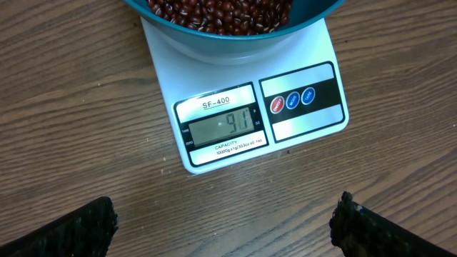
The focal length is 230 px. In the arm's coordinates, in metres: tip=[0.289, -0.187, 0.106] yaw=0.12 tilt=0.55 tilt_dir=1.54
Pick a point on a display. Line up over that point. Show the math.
Display: pixel (229, 124)
Going straight down, the gripper lands at: (215, 177)
Gap right in the picture ≈ 0.010 m
Gap up in the picture ≈ 0.046 m
Picture right, in the arm's axes = (cos(yaw), sin(yaw)) = (cos(0.12), sin(0.12)) = (0.993, 0.120)
Picture up, in the arm's axes = (-sin(yaw), cos(yaw)) = (-0.120, 0.993)
Move = gap right × picture right + gap up × picture up = 0.010 × (0.993, 0.120) + 0.046 × (-0.120, 0.993) = (0.004, 0.047) m
Goal = tip + move = (0.289, -0.187) + (0.004, 0.047) = (0.293, -0.140) m
Distance to move = √(0.004² + 0.047²) = 0.047 m
Lined up before moving (within 0.02 m)? 0.047 ≥ 0.02, so no
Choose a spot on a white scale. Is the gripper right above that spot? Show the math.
White scale: pixel (254, 104)
Going straight down, the gripper lands at: (215, 177)
Gap right in the picture ≈ 0.031 m
Gap up in the picture ≈ 0.063 m
Picture right, in the arm's axes = (cos(yaw), sin(yaw)) = (cos(0.12), sin(0.12)) = (0.993, 0.120)
Picture up, in the arm's axes = (-sin(yaw), cos(yaw)) = (-0.120, 0.993)
Move = gap right × picture right + gap up × picture up = 0.031 × (0.993, 0.120) + 0.063 × (-0.120, 0.993) = (0.023, 0.066) m
Goal = tip + move = (0.289, -0.187) + (0.023, 0.066) = (0.312, -0.121) m
Distance to move = √(0.023² + 0.066²) = 0.070 m
Lined up (within 0.02 m)? 0.070 ≥ 0.02, so no
